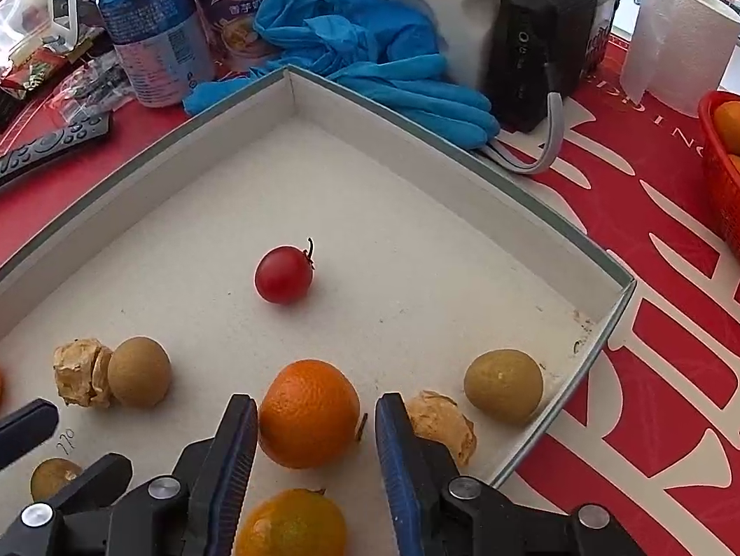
> Not the length, the width: how wide is the glossy cherry tomato, in centimeters?
2.4 centimeters
> What's the depth of the glossy cherry tomato in this frame, in centimeters?
16.0 centimeters
> Find the distance between the matt cardboard tray and the camera. (in centimeters)
18.2 centimeters
